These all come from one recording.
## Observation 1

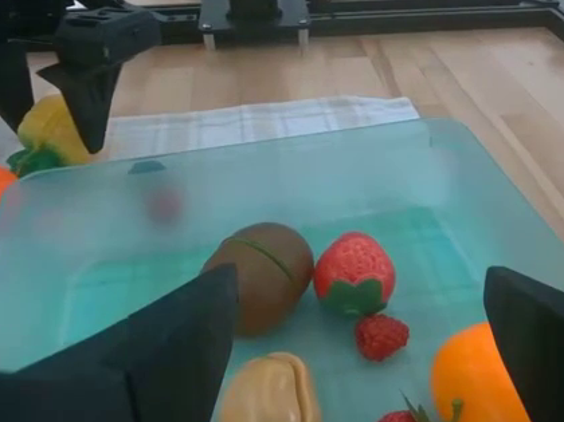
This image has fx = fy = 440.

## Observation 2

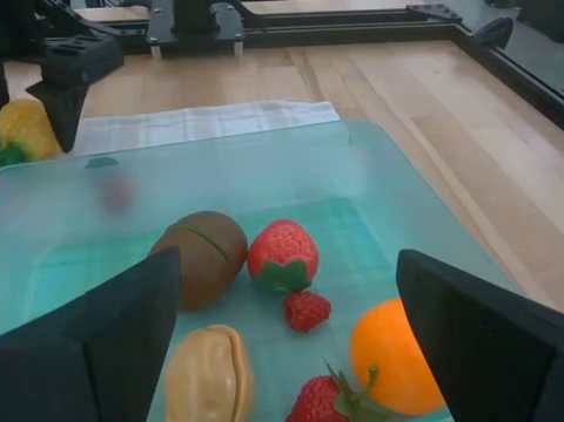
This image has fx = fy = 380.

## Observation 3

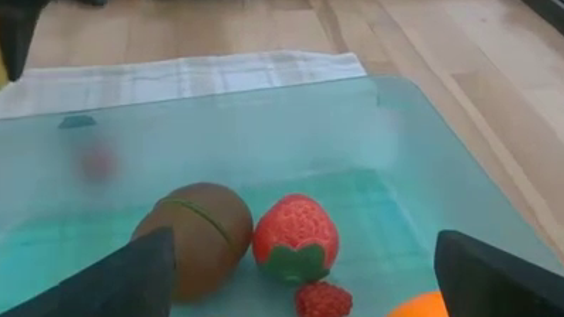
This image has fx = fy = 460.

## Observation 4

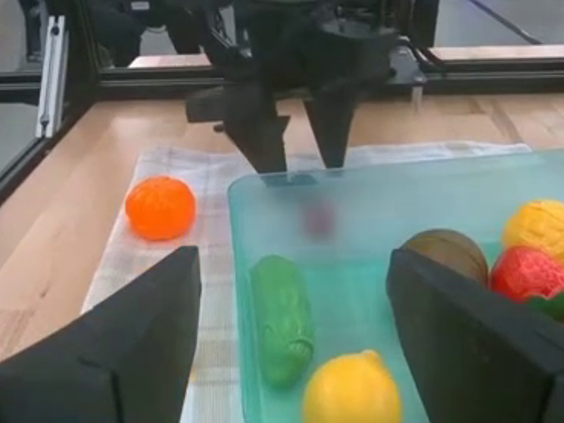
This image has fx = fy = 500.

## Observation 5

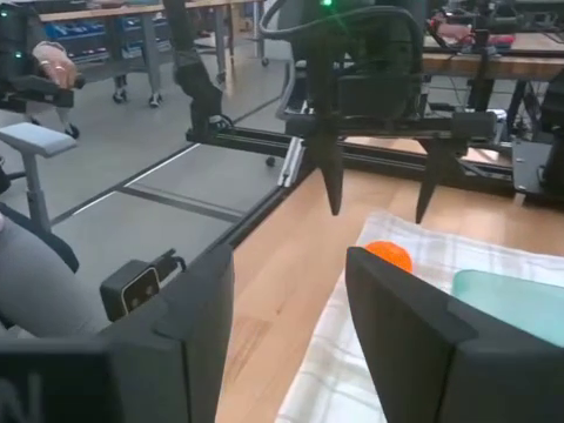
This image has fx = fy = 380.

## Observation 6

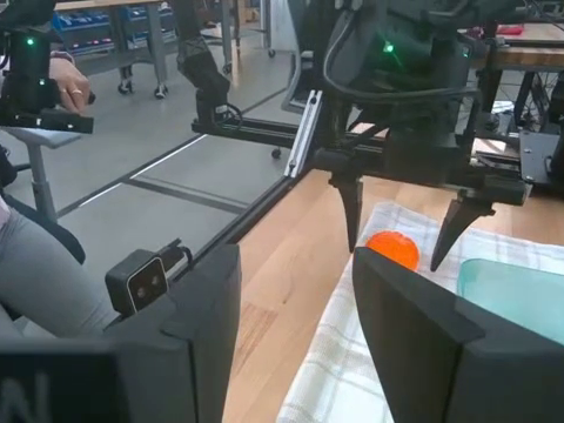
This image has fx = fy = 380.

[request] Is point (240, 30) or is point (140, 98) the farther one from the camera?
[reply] point (240, 30)
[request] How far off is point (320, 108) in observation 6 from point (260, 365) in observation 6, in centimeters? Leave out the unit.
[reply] 43.8
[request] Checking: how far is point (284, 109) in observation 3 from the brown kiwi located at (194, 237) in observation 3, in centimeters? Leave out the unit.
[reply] 10.2
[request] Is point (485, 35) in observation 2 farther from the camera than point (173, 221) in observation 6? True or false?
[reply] false
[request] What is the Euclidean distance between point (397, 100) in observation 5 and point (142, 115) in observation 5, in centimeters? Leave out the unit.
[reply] 412.8
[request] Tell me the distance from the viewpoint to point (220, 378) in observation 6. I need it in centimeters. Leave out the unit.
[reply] 8.1
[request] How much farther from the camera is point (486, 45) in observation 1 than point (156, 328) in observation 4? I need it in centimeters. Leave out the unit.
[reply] 41.5
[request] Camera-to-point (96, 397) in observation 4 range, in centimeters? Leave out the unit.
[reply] 5.3
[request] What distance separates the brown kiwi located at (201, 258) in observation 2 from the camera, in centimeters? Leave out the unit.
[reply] 21.1
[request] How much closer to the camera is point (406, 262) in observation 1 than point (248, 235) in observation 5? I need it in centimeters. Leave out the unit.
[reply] 21.4
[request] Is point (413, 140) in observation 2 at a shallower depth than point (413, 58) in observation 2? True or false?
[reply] true
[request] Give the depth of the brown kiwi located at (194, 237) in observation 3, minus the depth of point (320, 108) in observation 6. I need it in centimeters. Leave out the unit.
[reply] -41.3
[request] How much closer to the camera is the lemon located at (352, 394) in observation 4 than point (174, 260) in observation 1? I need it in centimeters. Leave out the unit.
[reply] 6.7
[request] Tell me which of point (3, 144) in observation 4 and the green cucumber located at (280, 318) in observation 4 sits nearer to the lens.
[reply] green cucumber located at (280, 318) in observation 4
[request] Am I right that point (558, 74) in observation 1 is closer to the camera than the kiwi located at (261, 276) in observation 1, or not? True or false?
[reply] false
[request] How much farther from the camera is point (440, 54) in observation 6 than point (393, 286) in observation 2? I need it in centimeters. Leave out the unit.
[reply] 6.6
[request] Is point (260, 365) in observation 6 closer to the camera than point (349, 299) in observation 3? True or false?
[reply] false
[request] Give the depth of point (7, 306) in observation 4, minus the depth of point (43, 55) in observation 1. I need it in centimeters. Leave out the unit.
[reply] -13.2
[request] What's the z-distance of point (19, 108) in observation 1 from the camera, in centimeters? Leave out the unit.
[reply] 34.1
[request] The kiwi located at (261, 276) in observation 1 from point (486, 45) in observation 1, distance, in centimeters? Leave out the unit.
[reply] 43.1
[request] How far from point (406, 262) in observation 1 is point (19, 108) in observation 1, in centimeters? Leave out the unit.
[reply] 30.2
